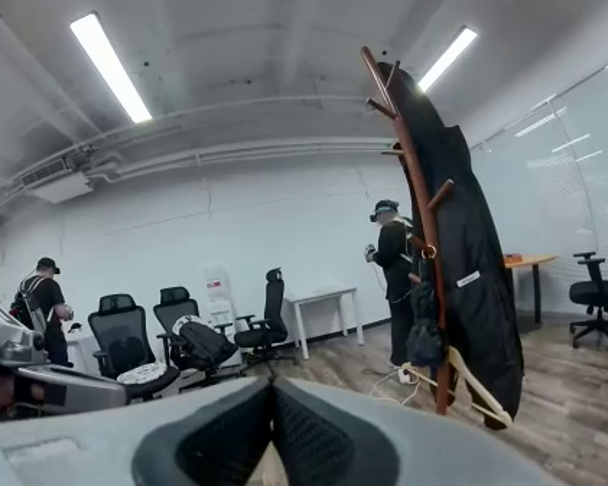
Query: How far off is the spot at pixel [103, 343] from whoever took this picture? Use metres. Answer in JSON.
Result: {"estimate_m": 1.26}
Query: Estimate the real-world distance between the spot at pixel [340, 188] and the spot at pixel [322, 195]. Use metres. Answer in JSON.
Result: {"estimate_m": 0.35}
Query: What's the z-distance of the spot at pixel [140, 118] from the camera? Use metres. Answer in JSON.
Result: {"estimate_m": 1.73}
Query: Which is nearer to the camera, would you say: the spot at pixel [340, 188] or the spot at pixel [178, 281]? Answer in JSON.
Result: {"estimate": "spot at pixel [178, 281]"}
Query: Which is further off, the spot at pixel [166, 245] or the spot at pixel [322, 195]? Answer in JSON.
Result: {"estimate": "spot at pixel [322, 195]"}
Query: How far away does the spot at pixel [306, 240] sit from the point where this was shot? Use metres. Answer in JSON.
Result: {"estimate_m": 3.30}
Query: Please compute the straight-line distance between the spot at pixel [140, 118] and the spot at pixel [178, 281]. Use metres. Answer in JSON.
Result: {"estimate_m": 2.11}
